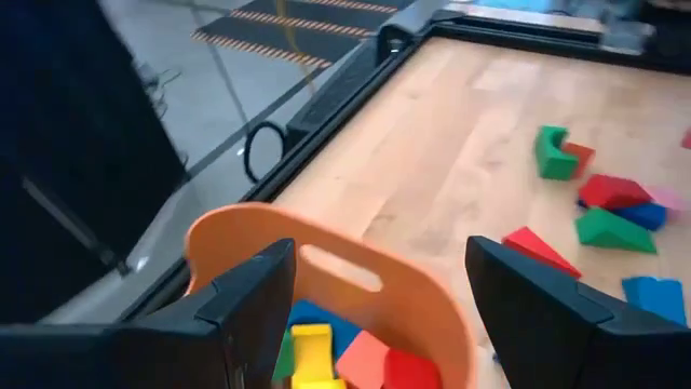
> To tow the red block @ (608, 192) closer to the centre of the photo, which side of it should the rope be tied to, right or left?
left
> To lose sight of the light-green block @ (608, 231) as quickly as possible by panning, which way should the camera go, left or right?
left
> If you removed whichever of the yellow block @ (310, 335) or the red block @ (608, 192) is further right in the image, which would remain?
the yellow block
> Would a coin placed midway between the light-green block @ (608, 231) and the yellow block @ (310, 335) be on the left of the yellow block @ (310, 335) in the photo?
no
